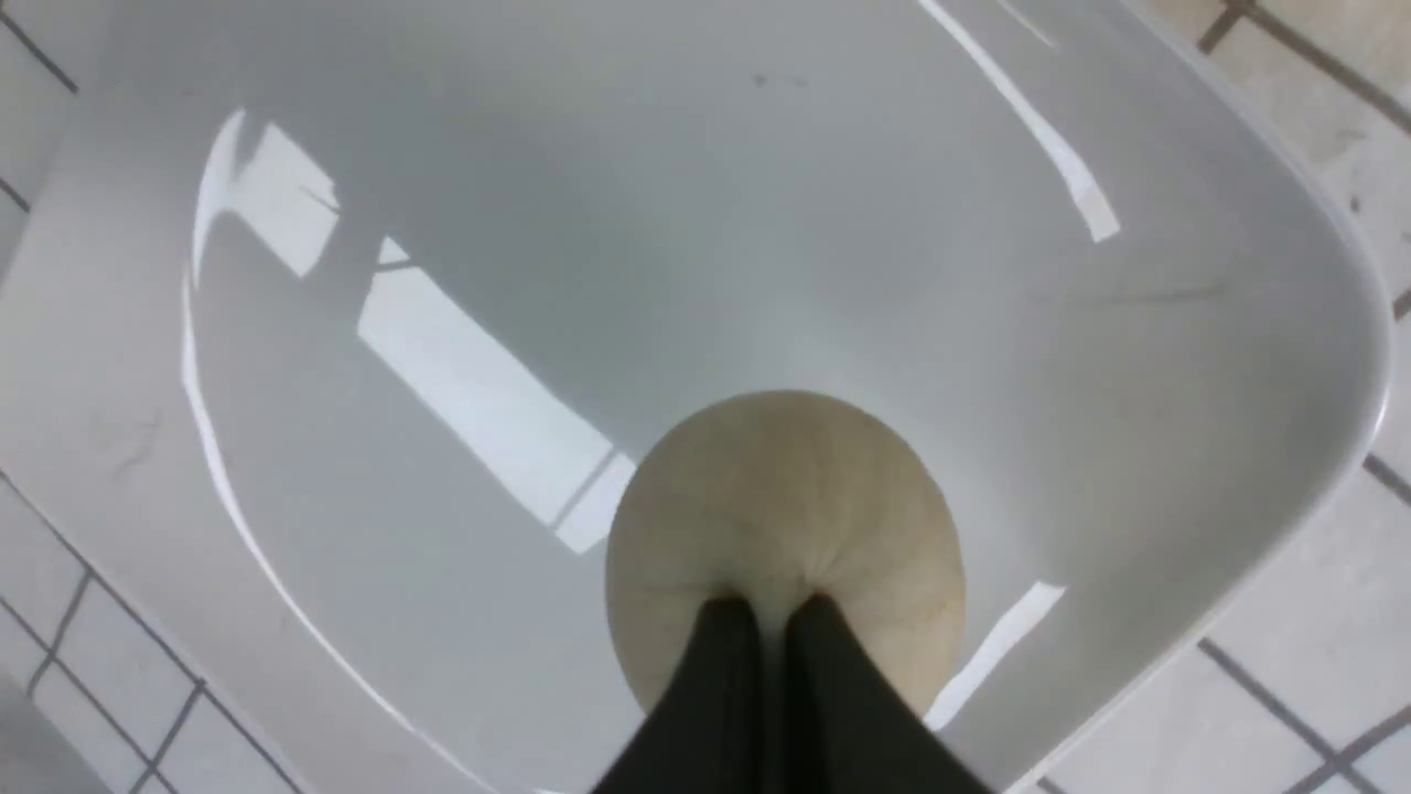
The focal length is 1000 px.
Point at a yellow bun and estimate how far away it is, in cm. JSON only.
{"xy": [781, 508], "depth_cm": 11.7}
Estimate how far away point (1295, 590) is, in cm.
17.0
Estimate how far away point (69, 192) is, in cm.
24.3
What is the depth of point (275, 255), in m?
0.238
